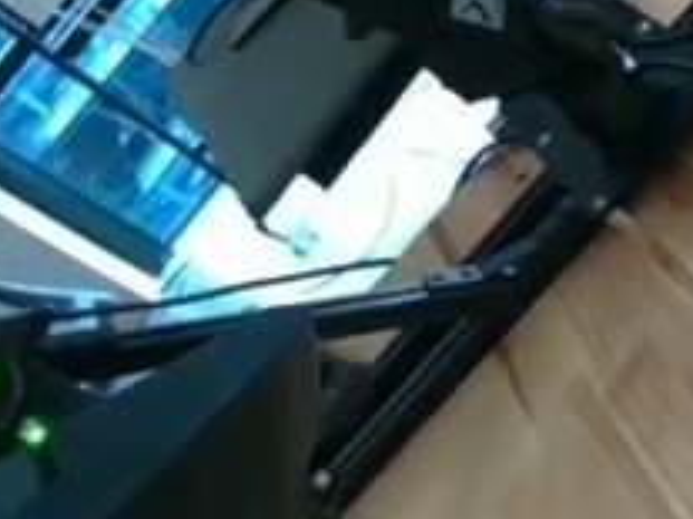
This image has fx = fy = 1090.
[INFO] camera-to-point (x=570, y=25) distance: 25 in
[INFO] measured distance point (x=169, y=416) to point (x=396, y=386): 27 in
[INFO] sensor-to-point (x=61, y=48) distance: 133 in
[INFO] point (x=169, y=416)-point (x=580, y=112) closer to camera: point (x=169, y=416)
